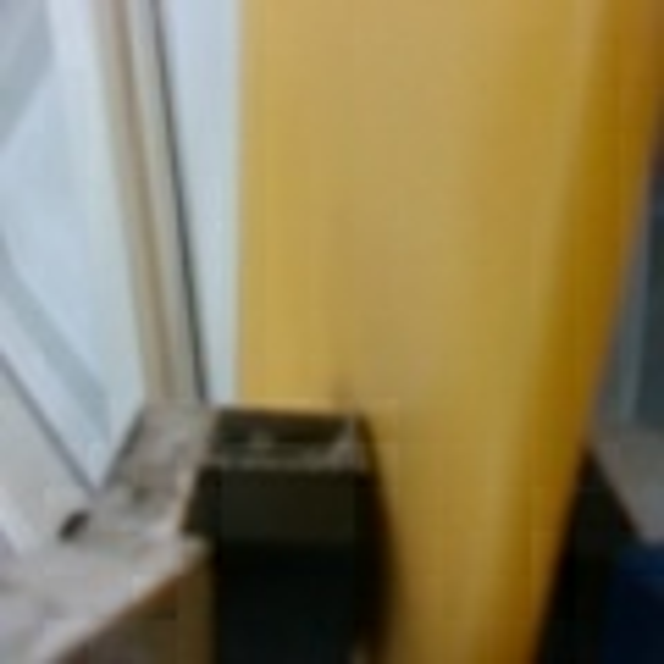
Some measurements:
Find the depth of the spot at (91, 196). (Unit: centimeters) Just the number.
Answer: 9.7
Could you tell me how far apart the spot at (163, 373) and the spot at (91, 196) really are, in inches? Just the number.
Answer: 0.9
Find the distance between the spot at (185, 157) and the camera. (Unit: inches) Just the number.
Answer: 3.8
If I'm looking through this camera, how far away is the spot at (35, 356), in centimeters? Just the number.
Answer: 13.3
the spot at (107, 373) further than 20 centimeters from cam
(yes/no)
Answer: no
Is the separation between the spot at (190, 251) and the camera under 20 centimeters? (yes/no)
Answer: yes
